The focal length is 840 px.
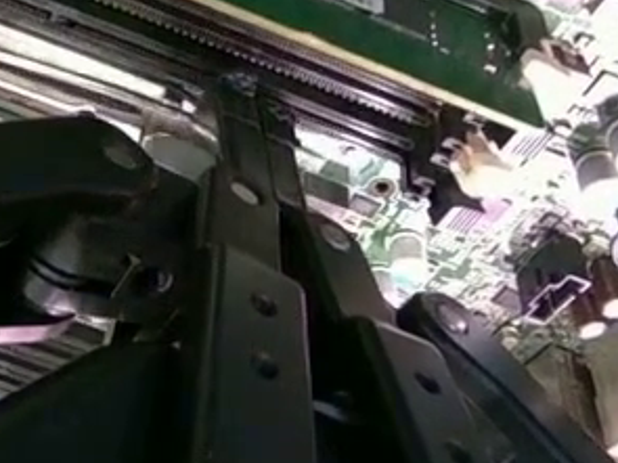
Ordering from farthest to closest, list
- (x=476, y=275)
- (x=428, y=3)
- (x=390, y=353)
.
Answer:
(x=476, y=275) → (x=428, y=3) → (x=390, y=353)

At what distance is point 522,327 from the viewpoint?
204 millimetres

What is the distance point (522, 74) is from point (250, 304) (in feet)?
0.210

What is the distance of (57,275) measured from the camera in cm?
10.4

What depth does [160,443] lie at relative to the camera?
7.5 centimetres

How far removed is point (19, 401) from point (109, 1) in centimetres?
9.2

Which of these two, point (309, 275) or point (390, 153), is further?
point (390, 153)

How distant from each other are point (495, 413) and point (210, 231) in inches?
1.69

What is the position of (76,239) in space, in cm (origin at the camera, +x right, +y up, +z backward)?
(-2.9, -0.1, -10.2)

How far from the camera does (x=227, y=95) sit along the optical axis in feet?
0.481

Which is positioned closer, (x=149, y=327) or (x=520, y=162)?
(x=149, y=327)

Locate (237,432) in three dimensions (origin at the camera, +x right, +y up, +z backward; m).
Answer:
(-0.006, -0.017, -0.071)

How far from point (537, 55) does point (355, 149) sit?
44 mm

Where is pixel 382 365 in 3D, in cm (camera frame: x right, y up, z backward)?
(0.8, -1.5, -9.4)

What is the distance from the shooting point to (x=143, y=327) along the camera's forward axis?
10.5cm

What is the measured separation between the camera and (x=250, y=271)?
0.096 meters

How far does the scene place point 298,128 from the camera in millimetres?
161

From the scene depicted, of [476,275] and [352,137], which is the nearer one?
[352,137]

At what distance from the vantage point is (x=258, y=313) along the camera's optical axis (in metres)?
0.090

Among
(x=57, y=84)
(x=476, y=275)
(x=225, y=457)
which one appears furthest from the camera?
(x=476, y=275)

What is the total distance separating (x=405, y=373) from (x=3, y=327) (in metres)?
0.048

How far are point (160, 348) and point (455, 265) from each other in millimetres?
114

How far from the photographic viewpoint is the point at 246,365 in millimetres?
80
